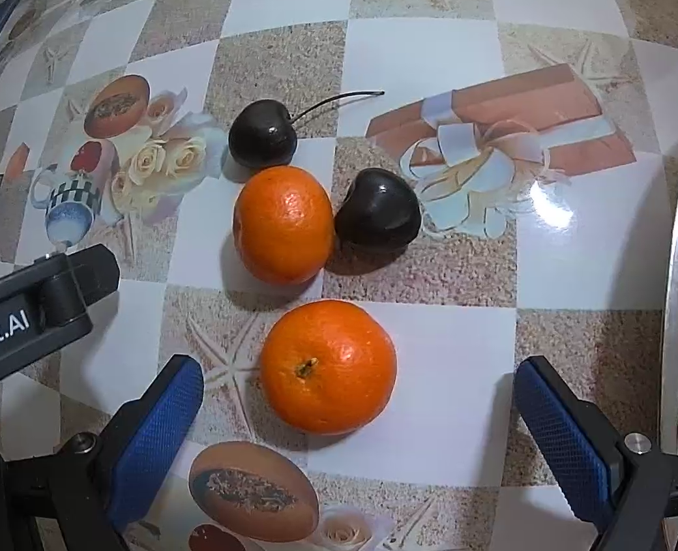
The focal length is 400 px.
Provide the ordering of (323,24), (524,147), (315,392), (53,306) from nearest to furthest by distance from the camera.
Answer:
(53,306), (315,392), (524,147), (323,24)

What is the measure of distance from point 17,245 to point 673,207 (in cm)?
33.8

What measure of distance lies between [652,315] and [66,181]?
285 millimetres

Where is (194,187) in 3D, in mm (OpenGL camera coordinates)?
(-62, 37, -161)

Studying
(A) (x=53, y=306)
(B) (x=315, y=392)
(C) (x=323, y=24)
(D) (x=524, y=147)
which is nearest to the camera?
(A) (x=53, y=306)

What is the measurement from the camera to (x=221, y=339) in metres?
0.146

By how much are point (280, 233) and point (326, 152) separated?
1.99 inches

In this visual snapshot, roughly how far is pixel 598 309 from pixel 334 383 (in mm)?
92

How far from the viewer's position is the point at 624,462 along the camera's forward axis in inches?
2.40

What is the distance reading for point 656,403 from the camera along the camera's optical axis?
0.342 ft

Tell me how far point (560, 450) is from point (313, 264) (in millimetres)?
87

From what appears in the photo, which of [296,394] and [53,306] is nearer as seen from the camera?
[53,306]

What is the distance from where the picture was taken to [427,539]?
11.5 centimetres

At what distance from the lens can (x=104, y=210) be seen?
17.3 cm

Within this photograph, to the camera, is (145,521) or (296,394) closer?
(296,394)

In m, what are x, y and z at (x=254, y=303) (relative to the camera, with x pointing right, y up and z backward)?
(-0.031, -0.011, -0.145)

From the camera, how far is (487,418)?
120 millimetres

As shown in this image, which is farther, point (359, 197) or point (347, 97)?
point (347, 97)

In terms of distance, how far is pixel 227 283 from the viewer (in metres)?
0.149

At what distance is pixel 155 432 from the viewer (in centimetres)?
8.5

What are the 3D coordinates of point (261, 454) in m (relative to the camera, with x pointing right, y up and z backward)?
(-0.029, -0.066, -0.135)

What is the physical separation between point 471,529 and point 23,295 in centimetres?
15.1

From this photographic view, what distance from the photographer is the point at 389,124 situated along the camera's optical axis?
14.3 cm
